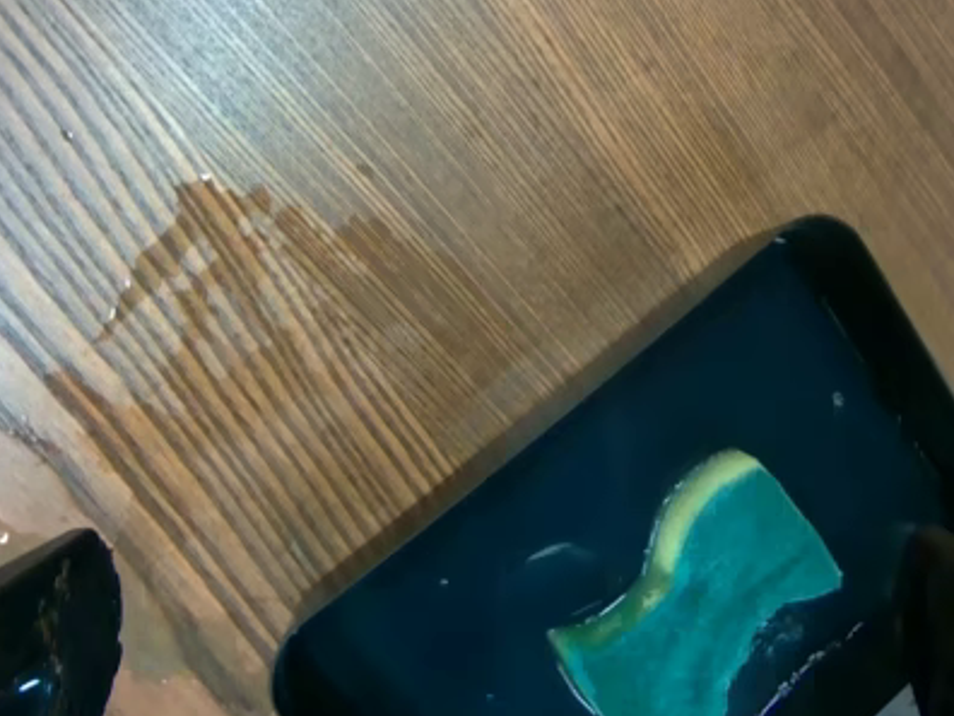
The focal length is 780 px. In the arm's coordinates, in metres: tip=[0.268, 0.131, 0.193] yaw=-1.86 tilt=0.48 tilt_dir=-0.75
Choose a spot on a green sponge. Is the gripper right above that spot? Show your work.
Green sponge: pixel (654, 656)
Going straight down, the gripper lands at: (379, 367)
Gap right in the picture: about 0.101 m
Gap up in the picture: about -0.109 m
Picture right, in the arm's axes = (cos(yaw), sin(yaw)) = (cos(-1.86), sin(-1.86)) = (-0.285, -0.958)
Picture up, in the arm's axes = (-sin(yaw), cos(yaw)) = (0.958, -0.285)
Move = gap right * picture right + gap up * picture up = 0.101 * (-0.285, -0.958) + (-0.109) * (0.958, -0.285) = (-0.133, -0.066) m
New position = tip + move = (0.268, 0.131) + (-0.133, -0.066) = (0.135, 0.065) m
Distance to move = sqrt((-0.133)^2 + (-0.066)^2) = 0.148 m
Lined up (within 0.02 m)? 0.148 >= 0.02, so no
